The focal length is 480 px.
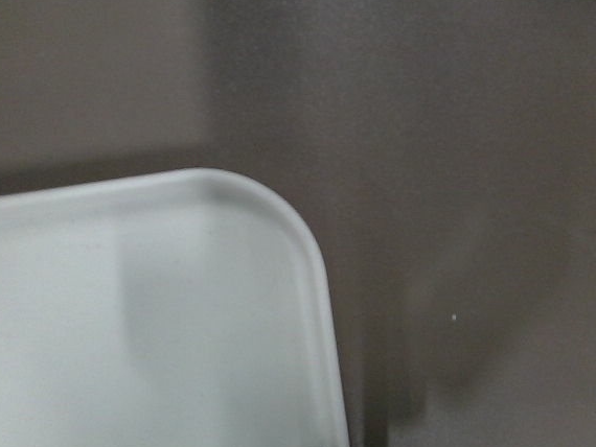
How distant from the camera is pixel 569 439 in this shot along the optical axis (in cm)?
15.3

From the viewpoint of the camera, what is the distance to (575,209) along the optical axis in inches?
5.64

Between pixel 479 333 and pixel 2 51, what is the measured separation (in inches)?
6.62

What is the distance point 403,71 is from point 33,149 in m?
0.11

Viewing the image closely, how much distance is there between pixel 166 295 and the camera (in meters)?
0.15

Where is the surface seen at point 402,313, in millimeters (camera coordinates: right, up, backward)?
(32, -28, -150)

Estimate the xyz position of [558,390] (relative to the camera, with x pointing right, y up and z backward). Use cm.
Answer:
(8.2, -5.3, -15.1)

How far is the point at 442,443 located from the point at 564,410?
39mm

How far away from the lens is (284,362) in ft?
0.50

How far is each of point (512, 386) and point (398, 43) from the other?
0.366 ft

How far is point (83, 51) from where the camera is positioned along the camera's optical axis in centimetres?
14.3

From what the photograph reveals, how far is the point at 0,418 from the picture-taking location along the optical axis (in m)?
0.16

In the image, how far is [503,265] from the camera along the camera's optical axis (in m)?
0.15

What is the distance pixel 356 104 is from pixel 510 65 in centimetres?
4.6

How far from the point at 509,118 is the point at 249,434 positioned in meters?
0.13

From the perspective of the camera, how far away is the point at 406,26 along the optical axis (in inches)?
5.44

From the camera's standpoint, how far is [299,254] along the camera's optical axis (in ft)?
0.49

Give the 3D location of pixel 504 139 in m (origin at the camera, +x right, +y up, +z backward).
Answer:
(0.061, 0.025, -0.141)
